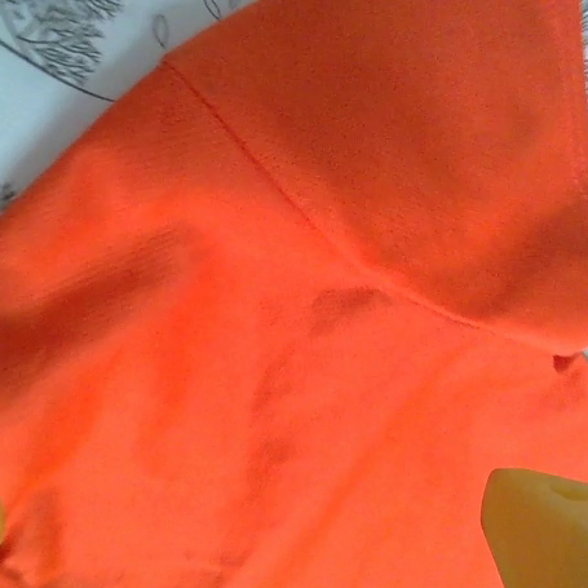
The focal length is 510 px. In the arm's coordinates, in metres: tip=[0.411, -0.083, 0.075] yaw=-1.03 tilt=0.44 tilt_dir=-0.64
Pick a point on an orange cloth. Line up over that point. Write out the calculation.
Orange cloth: pixel (243, 356)
Where the gripper would land: (160, 381)
Error right in the image ≈ 0.026 m
Error up in the image ≈ 0.003 m
Image right, in the arm's axes = (cos(yaw), sin(yaw)) = (cos(-1.03), sin(-1.03)) = (0.515, -0.857)
Image up, in the arm's axes = (-sin(yaw), cos(yaw)) = (0.857, 0.515)
Move = error right × image right + error up × image up = 0.026 × (0.515, -0.857) + 0.003 × (0.857, 0.515) = (0.016, -0.021) m
New position = tip + move = (0.411, -0.083) + (0.016, -0.021) = (0.427, -0.104) m
Length of the move = √(0.016² + (-0.021)²) = 0.026 m
Lined up to begin with (within 0.02 m)? 0.026 ≥ 0.02, so no
